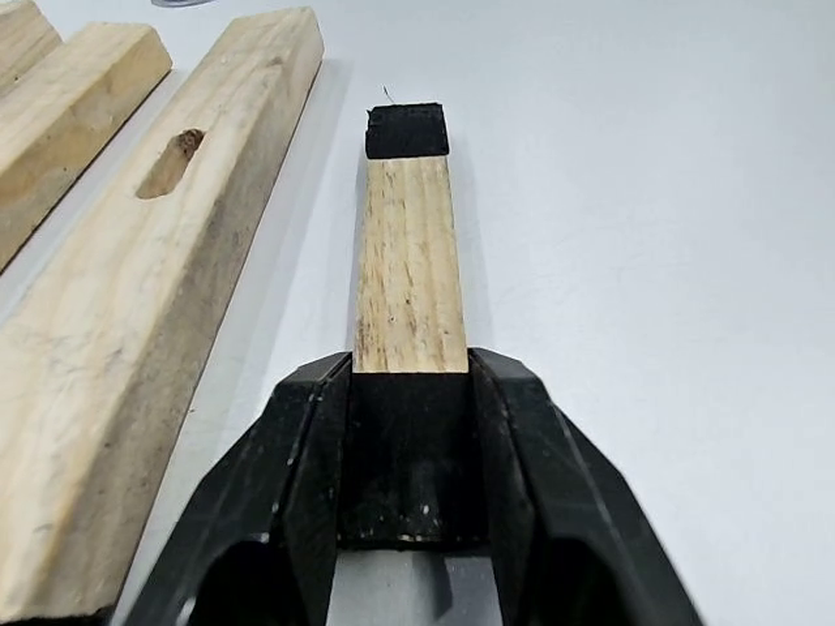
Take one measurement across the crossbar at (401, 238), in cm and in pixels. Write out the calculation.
Physical size ≈ 2.7 cm
Endpoints: (363, 238), (454, 238)
Size in the image = 454 - 363 = 91 px
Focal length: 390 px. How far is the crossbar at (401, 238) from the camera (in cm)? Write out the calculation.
Distance = focal length * physical size / size in the image = 390 * 2.7 / 91 = 11.6 cm
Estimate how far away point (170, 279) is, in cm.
9.7
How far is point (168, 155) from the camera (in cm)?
13.2
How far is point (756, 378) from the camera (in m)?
0.105
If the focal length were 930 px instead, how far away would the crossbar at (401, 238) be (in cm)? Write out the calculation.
Distance = focal length * physical size / size in the image = 930 * 2.7 / 91 = 27.6 cm
